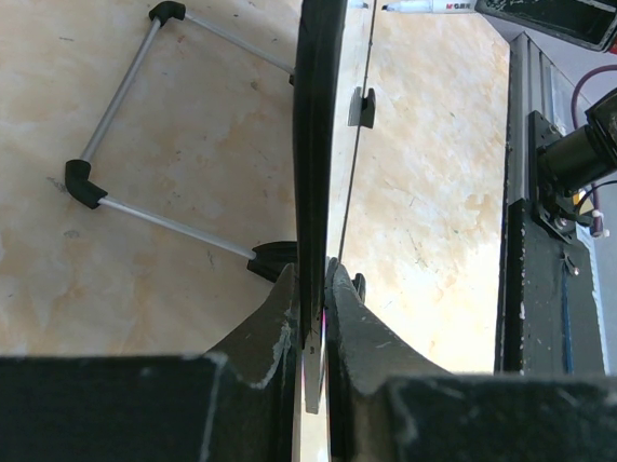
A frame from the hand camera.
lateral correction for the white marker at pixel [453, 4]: right
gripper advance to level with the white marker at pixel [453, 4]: 21.3 centimeters
